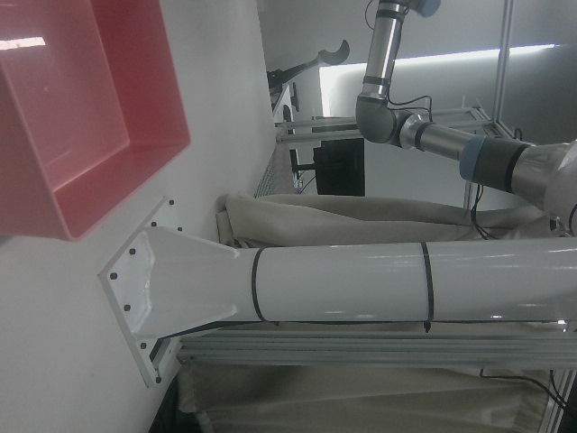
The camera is 36.7 cm above the table.
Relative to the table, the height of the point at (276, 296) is 22.8 cm.
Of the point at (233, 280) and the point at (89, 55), the point at (89, 55) is lower.
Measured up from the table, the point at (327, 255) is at 30.9 cm.
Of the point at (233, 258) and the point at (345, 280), the point at (233, 258) is lower.
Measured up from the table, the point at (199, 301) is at 10.3 cm.
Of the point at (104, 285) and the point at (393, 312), the point at (393, 312) is higher.
